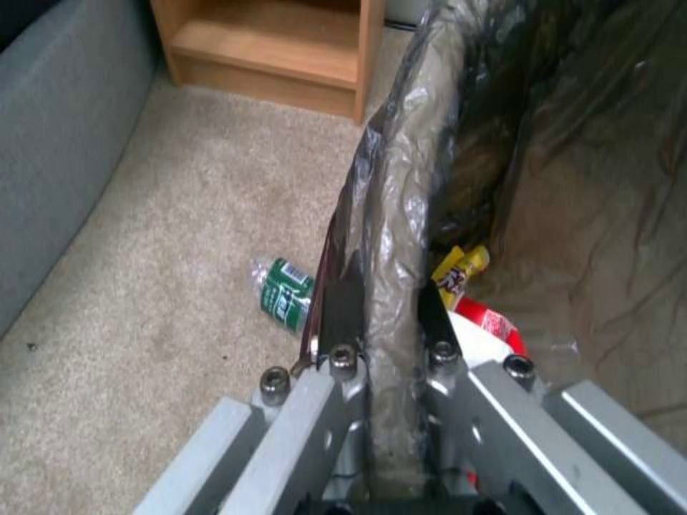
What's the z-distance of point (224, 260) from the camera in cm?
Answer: Around 50.8 cm.
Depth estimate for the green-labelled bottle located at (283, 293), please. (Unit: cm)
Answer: Around 44.6 cm.
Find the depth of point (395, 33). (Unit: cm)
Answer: Around 87.4 cm.
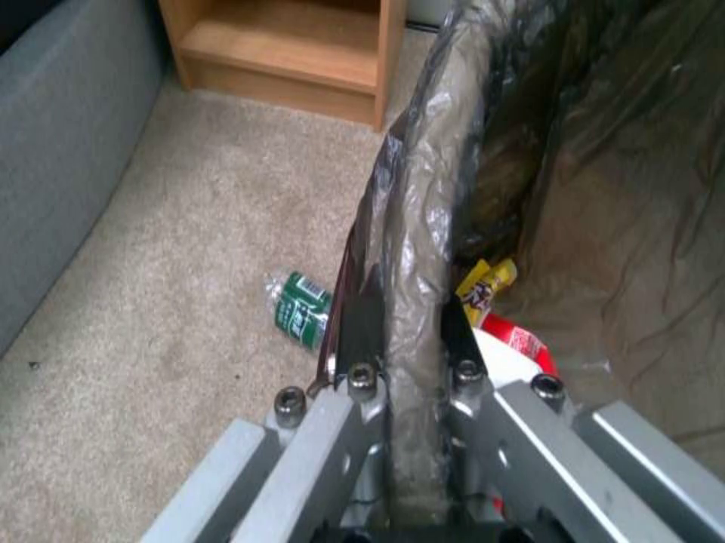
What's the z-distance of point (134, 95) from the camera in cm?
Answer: Around 58.9 cm.
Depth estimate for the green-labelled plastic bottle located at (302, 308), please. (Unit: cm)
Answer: Around 44.5 cm.
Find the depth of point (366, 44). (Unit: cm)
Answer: Around 70.9 cm.
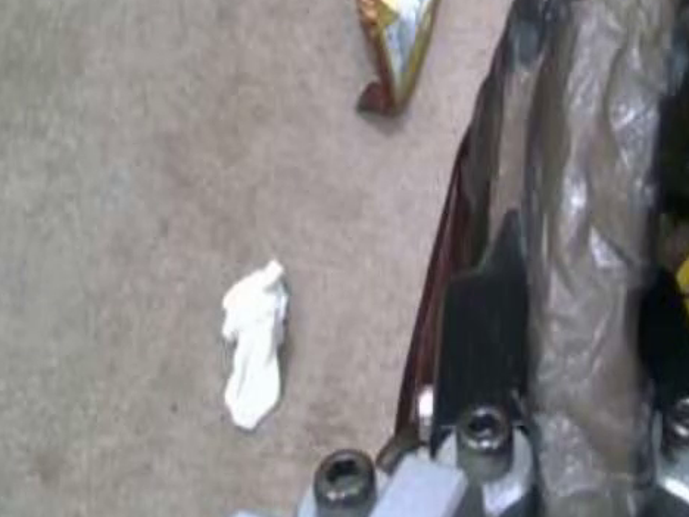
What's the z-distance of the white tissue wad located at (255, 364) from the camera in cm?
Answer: Around 48.6 cm.
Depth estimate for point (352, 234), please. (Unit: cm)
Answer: Around 53.6 cm.
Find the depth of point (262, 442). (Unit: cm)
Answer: Around 47.4 cm.
